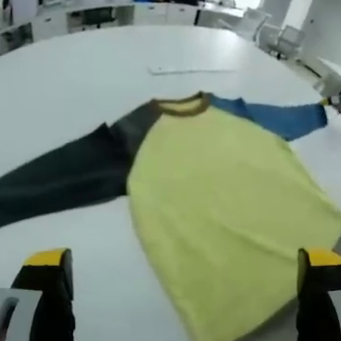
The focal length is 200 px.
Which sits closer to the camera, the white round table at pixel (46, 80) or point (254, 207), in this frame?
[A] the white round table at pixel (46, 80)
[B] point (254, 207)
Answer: B
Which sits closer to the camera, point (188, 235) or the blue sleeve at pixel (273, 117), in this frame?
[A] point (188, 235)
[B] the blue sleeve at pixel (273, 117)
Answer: A
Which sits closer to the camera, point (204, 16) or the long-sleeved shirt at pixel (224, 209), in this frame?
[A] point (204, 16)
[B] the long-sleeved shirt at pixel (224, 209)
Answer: B
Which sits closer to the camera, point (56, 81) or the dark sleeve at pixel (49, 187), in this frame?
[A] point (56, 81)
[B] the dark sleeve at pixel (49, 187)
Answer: B
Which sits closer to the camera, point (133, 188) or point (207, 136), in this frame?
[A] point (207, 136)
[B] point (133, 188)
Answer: B
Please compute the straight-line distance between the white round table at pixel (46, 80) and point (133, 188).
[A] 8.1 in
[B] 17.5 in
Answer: B
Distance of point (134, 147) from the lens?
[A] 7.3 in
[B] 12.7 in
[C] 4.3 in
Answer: B
